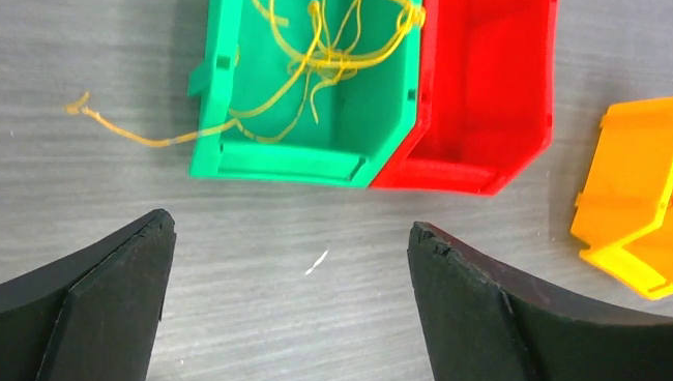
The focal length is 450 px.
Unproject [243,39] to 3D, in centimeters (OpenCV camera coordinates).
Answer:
(-6.2, -10.0, 28.9)

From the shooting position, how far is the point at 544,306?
0.076 meters

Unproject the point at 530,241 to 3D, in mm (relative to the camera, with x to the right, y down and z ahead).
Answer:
(180, 47, 437)

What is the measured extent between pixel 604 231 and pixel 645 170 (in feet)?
0.214

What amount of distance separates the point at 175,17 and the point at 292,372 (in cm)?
25.4

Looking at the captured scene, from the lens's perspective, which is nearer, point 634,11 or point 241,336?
point 241,336

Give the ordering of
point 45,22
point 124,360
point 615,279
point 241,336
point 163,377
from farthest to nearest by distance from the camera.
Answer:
point 615,279
point 241,336
point 163,377
point 45,22
point 124,360

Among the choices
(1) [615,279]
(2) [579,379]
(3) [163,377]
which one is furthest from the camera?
(1) [615,279]

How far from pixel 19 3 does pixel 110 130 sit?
84 mm

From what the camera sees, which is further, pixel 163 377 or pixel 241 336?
pixel 241 336

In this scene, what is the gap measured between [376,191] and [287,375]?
14.9 centimetres

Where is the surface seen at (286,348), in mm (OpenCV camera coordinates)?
(-36, 111, 318)

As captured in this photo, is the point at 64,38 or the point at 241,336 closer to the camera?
the point at 64,38

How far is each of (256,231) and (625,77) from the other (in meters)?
0.442

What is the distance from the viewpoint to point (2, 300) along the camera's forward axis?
0.232ft

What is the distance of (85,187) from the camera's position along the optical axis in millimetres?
250

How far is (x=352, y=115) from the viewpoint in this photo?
30.6 cm

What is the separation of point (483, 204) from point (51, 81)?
342mm

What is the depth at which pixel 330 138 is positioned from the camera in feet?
1.061

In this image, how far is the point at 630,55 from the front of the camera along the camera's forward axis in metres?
0.504

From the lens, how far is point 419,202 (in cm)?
37.1

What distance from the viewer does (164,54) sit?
26.8cm

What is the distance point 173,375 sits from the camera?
11.01 inches
